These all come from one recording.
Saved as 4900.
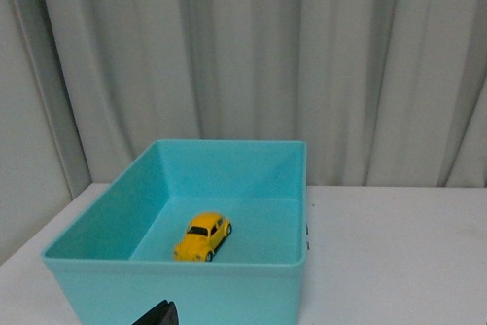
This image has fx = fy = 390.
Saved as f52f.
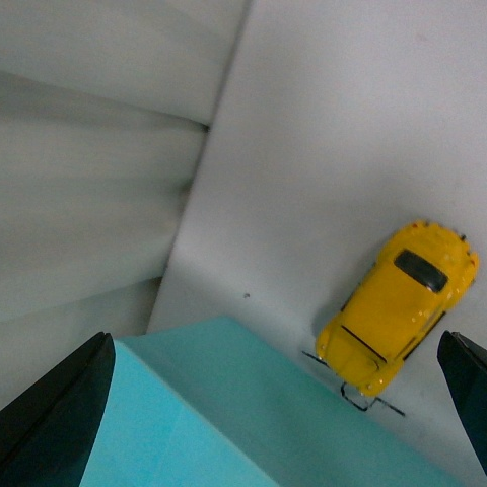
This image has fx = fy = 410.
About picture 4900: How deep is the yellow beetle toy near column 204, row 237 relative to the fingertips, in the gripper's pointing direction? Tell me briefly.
Estimated 338mm.
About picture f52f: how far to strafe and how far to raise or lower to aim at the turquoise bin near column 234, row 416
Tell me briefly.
The move is 8mm left and 101mm down.
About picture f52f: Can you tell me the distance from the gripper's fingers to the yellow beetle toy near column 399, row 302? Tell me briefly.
Distance is 124mm.
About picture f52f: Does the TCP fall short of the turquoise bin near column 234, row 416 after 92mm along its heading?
no
